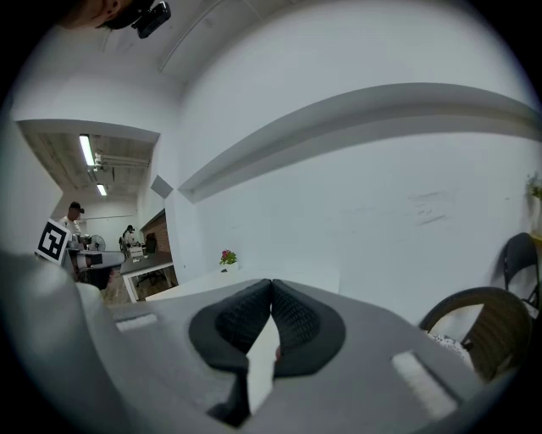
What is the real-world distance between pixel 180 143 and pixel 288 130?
1117mm

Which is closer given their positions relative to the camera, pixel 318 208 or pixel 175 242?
pixel 318 208

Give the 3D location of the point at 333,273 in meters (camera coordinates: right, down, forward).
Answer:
(0.291, 0.277, 0.549)

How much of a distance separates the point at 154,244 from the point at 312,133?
142.34 inches

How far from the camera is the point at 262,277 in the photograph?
2.154 ft

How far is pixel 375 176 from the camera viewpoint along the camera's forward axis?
44.4 cm

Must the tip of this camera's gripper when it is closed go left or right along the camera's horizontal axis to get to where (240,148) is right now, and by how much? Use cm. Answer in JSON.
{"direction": "left", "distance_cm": 17.8}

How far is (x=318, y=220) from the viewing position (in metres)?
0.583

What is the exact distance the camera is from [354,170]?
0.489 metres

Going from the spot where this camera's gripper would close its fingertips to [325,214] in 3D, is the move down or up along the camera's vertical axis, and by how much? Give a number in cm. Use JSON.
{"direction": "up", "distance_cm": 6.0}

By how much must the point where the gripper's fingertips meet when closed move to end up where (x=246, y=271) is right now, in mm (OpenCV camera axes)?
(-156, 303, 658)

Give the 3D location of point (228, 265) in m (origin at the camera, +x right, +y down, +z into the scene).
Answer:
(-0.283, 0.320, 0.762)

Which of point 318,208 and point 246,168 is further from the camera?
point 246,168

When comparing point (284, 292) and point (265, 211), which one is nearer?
point (284, 292)

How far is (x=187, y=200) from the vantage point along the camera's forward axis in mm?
1128

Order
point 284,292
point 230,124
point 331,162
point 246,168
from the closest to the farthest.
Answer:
point 284,292, point 331,162, point 230,124, point 246,168

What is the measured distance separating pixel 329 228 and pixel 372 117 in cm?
57.3

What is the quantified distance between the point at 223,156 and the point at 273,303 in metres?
0.813

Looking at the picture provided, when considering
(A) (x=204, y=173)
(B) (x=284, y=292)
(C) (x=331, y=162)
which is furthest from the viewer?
(A) (x=204, y=173)

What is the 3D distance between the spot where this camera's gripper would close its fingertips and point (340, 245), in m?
0.537

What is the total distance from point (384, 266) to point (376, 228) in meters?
0.179

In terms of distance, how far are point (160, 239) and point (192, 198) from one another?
1.921m

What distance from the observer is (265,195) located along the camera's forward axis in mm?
727

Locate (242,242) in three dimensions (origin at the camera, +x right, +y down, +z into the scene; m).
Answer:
(-0.201, 0.183, 0.836)

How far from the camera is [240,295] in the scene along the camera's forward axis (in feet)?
0.271

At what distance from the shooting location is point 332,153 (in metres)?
0.531

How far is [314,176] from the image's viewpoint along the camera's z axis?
58.1cm
